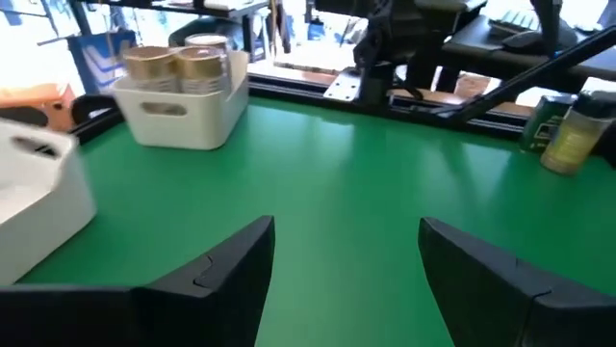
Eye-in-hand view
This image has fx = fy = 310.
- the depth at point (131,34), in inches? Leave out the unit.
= 99.9
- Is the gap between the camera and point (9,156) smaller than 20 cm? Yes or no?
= No
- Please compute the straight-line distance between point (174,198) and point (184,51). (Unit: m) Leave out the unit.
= 0.191
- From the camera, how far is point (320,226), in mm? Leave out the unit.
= 321
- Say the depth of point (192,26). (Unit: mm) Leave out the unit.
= 2223
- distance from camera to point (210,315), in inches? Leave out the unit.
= 2.3
